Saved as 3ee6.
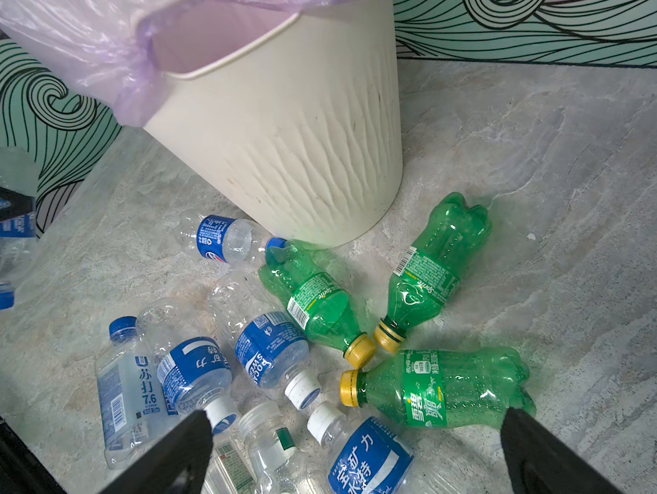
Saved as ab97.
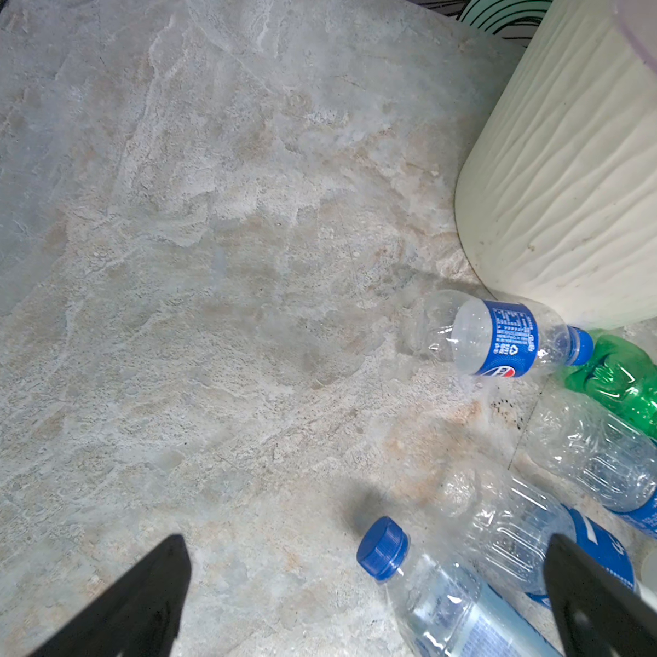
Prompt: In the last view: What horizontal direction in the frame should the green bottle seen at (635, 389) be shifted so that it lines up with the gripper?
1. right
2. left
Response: 2

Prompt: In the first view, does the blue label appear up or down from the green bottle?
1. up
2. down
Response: 2

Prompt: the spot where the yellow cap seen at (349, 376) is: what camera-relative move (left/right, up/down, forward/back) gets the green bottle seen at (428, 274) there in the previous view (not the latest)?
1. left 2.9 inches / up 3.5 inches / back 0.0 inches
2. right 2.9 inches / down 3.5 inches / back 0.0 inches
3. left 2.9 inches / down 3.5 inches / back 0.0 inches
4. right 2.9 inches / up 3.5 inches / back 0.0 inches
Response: 3

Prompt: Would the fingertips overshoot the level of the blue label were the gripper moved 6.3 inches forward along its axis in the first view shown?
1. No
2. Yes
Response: 2

